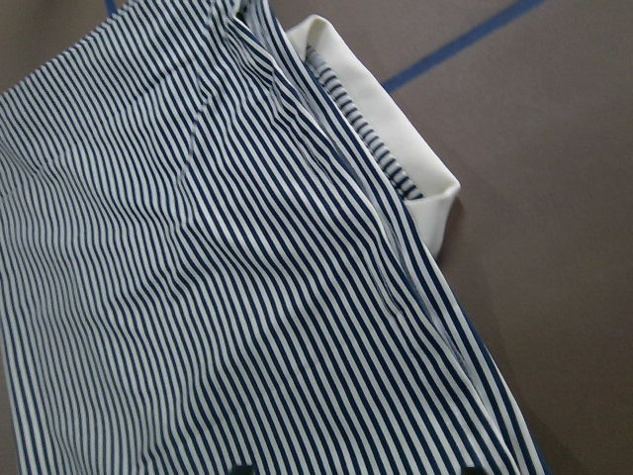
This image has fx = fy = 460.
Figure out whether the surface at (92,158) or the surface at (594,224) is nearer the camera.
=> surface at (594,224)
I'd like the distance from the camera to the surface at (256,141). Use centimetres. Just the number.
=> 31.1
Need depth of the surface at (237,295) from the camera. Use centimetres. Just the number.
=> 29.0
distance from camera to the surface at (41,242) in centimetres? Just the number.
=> 37.2
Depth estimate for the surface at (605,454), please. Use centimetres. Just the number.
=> 20.2
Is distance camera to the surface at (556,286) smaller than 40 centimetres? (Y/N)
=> Y
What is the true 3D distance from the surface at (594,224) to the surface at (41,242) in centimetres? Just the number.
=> 39.1
